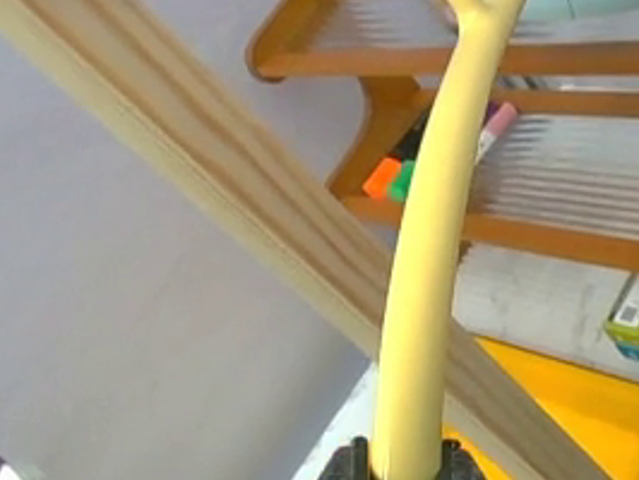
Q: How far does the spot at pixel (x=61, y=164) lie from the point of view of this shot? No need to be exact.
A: Approximately 0.80 m
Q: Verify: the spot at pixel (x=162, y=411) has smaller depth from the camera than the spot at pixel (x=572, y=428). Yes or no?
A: No
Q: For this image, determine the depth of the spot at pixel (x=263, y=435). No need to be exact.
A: Approximately 0.94 m
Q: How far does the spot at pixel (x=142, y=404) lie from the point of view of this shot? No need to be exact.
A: Approximately 0.87 m
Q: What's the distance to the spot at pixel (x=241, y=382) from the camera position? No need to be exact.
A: Approximately 0.92 m
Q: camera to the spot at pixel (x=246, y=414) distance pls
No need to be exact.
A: Approximately 0.93 m
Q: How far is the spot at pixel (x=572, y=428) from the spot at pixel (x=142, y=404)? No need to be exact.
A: Approximately 0.39 m
